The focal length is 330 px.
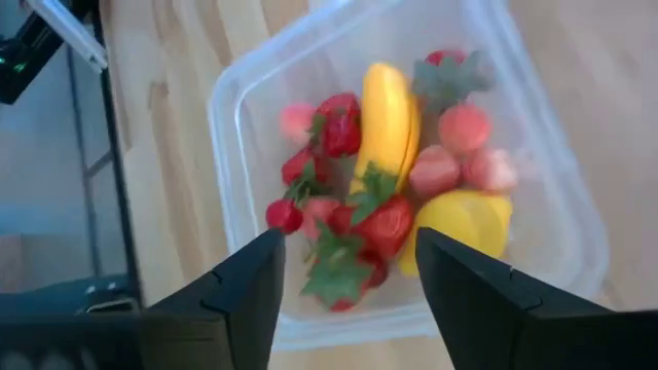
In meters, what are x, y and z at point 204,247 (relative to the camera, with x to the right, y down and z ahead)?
(-0.111, 0.056, 0.302)

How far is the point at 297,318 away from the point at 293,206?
0.305ft

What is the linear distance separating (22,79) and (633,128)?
2.518 ft

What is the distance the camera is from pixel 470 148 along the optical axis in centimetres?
17.8

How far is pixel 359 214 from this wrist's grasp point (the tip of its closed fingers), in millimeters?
72

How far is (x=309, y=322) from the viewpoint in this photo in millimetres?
241

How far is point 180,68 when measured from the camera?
1.129ft

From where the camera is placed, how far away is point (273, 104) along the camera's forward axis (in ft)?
0.910

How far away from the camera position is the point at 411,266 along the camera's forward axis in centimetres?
17.8

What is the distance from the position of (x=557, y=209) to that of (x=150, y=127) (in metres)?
0.372

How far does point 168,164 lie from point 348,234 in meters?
0.236

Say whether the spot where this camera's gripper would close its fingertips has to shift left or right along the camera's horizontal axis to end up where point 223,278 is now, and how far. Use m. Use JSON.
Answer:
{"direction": "left", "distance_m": 0.032}

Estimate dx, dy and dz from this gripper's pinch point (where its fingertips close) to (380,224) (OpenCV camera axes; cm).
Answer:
(1.7, 0.2, 6.6)

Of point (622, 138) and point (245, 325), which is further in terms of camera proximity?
point (622, 138)

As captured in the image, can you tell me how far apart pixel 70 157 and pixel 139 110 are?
15.9 centimetres

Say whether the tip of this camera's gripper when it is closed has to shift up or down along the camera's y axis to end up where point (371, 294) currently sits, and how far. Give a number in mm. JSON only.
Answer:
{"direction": "down", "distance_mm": 53}

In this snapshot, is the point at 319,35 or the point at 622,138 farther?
the point at 319,35

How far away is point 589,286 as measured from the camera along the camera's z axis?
165 mm

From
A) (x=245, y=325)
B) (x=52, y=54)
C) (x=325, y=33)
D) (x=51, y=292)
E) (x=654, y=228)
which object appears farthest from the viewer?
(x=52, y=54)

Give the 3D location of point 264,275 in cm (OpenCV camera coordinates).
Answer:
(-1.5, 2.1, 7.8)

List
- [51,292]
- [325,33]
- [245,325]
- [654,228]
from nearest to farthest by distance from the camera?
[245,325], [654,228], [325,33], [51,292]

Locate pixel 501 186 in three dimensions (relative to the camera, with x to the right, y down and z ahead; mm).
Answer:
(89, 1, 170)

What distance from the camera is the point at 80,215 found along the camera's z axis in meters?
0.417

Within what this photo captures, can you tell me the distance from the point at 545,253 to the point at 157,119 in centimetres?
36.2

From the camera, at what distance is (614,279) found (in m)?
0.161

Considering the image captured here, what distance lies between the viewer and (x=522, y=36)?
191 millimetres

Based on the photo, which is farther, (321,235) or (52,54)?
(52,54)
